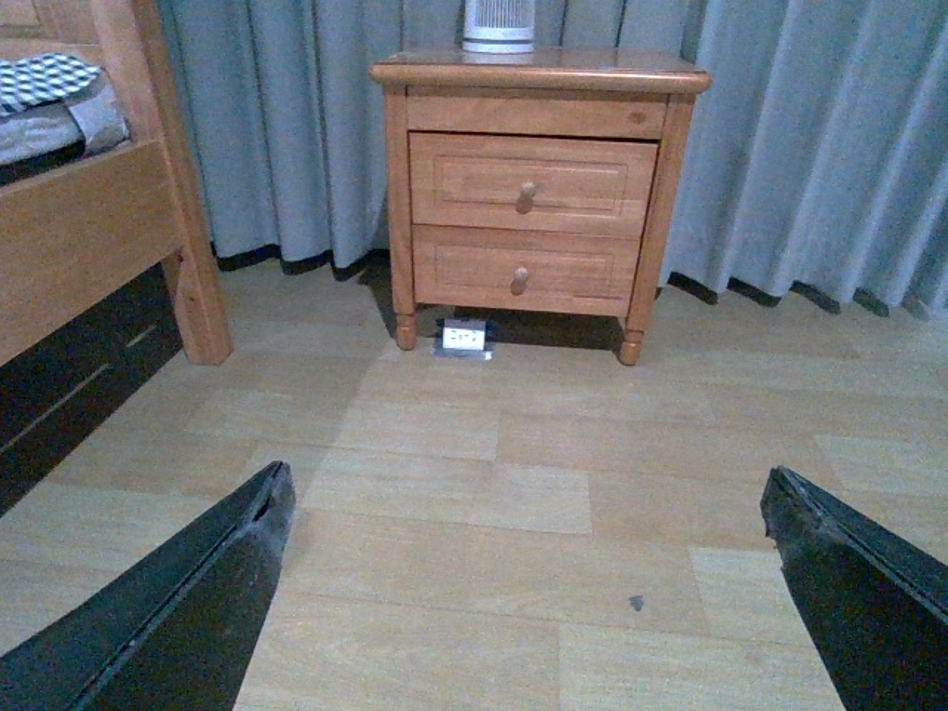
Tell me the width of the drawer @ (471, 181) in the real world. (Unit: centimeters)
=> 13.7
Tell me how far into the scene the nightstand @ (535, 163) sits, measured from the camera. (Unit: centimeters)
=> 90.1
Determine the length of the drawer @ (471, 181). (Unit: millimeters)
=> 369
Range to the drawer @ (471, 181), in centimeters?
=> 92.7
